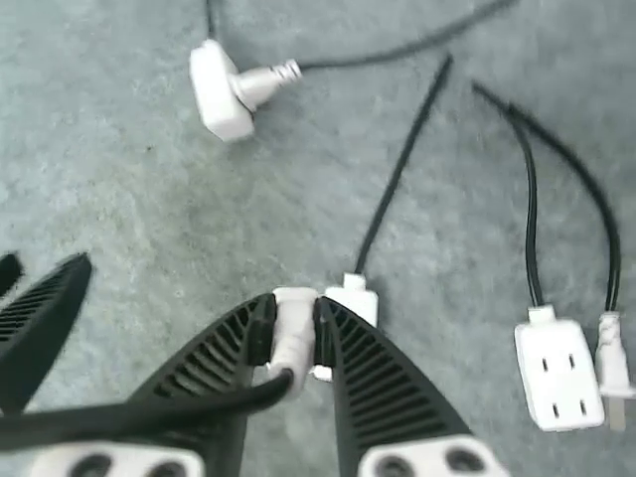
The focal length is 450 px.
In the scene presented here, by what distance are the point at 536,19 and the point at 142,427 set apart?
268mm

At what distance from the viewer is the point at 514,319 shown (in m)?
0.233

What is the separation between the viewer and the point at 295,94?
0.270 meters

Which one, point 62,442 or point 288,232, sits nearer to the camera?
point 62,442

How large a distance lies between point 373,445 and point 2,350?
0.422ft

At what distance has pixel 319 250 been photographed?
0.259 metres

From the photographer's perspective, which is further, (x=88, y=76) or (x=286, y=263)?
(x=88, y=76)

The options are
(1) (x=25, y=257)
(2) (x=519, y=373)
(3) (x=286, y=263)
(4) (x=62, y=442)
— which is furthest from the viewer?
(1) (x=25, y=257)

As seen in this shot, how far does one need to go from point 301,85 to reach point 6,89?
0.724 feet

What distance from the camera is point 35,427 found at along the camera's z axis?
63 millimetres

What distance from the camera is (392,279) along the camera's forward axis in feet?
0.815

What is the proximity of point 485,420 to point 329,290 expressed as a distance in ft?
0.345

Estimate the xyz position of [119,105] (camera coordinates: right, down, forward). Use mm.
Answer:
(-137, -88, 297)

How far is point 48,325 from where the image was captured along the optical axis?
15.9 centimetres

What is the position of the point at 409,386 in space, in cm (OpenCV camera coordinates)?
(1.7, 3.0, 9.2)

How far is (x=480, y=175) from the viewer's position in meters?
0.242

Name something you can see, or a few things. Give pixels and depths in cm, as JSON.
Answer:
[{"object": "two-prong plug", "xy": [293, 343], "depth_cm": 10.9}, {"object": "loose plug", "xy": [611, 348], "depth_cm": 21.2}]

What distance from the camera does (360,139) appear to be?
0.850 ft
